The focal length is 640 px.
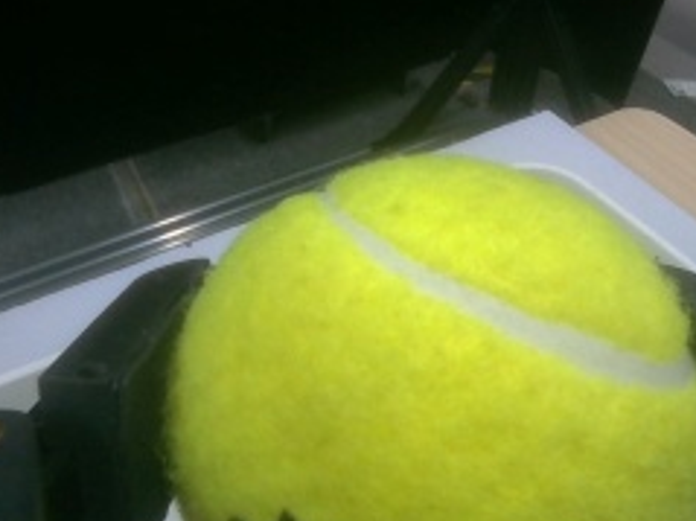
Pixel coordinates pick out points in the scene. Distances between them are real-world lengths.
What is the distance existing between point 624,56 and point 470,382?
4.632 ft

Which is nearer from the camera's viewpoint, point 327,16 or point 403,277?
point 403,277

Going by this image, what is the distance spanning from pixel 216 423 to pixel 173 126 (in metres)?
1.26

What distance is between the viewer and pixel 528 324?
63 mm

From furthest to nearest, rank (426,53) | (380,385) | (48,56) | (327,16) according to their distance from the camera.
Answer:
(426,53)
(327,16)
(48,56)
(380,385)

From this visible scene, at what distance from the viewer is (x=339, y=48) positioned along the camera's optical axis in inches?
50.77

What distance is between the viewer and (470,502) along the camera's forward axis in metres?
0.06

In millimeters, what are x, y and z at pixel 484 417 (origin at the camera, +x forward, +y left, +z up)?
(60, -13, -15)

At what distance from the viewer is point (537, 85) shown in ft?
4.74

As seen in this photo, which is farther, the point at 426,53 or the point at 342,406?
the point at 426,53

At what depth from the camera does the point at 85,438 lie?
6.8 centimetres

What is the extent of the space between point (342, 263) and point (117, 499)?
36 millimetres

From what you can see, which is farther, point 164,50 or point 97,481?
point 164,50

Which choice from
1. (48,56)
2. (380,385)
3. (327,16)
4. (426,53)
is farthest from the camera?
(426,53)

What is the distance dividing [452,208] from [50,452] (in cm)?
5.1

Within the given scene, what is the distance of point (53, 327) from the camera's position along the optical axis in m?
0.29

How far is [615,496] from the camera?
6.2 cm

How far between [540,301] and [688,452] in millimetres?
24

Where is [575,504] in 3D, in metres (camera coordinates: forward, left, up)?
(0.061, -0.022, -0.024)

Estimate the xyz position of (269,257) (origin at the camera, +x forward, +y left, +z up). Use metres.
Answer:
(0.073, 0.009, 0.000)

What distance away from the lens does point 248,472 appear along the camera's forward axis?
67 mm

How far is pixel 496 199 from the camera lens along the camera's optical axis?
0.240ft

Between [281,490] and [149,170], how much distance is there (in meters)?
1.42
